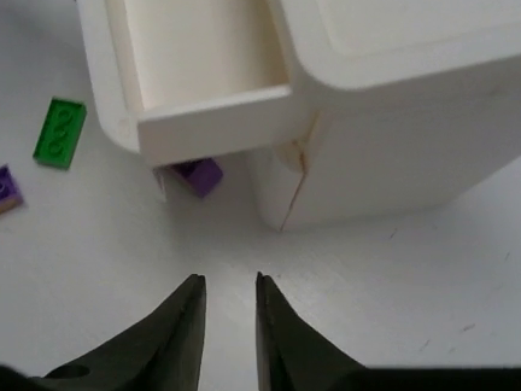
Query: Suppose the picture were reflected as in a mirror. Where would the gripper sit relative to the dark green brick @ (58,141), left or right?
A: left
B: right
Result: A
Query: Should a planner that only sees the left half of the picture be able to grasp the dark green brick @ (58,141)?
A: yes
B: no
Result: A
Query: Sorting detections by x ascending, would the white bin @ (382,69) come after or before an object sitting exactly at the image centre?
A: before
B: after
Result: B
